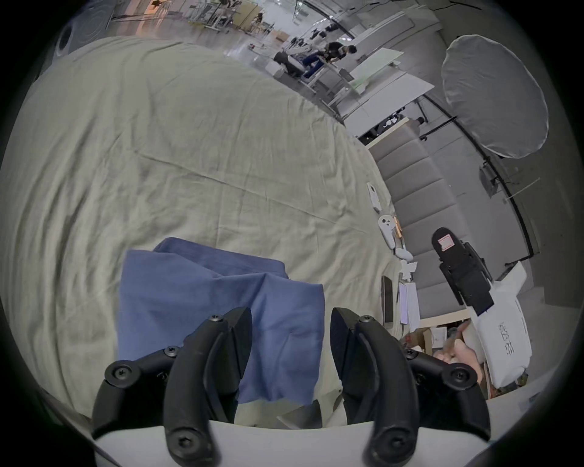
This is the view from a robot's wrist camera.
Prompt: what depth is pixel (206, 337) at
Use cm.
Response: 6.5 centimetres, roughly.

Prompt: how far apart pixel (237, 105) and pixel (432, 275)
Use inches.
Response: Roughly 38.7 inches in a straight line.

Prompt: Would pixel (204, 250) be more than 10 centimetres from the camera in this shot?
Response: Yes

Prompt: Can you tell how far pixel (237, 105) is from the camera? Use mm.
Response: Roughly 349 millimetres from the viewpoint.

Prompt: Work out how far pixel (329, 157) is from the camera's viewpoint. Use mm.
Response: 550 millimetres.

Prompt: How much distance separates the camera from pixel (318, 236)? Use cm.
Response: The depth is 36.0 centimetres.

